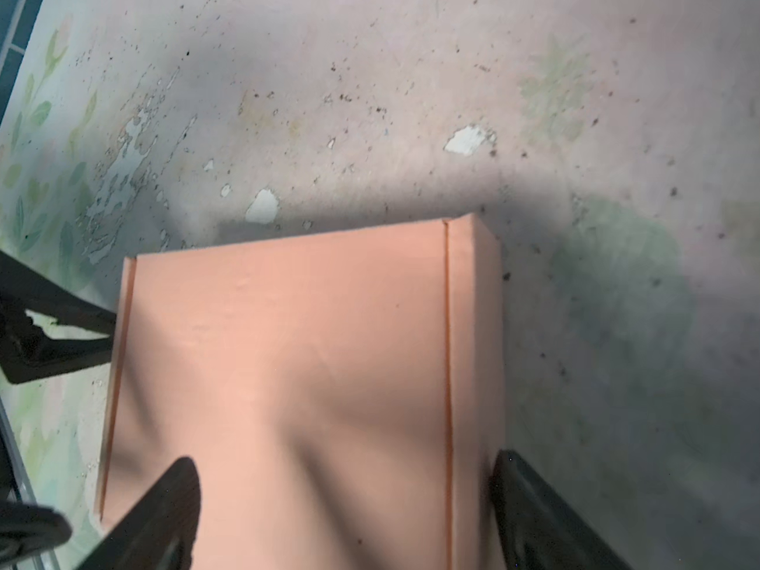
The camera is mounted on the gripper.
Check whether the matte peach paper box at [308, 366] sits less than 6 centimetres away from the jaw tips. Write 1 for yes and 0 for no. 1
